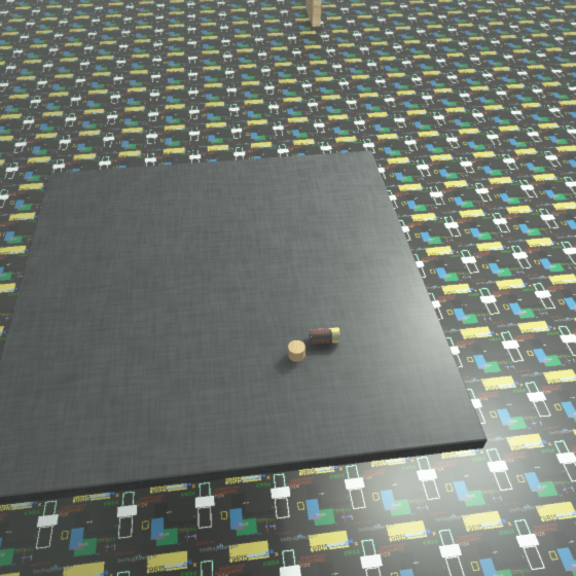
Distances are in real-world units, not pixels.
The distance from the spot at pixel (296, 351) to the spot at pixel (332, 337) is 69 mm.
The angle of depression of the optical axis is 47°.
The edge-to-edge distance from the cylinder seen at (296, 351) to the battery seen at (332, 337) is 16 mm.
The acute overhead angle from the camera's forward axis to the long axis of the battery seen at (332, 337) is 86°.
